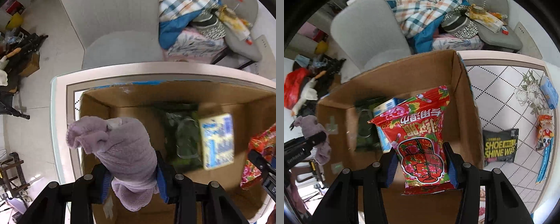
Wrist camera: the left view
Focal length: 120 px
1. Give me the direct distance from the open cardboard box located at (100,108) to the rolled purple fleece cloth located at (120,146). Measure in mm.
101 millimetres
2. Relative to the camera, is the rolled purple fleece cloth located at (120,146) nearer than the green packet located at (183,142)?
yes
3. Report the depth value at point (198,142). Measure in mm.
167 millimetres
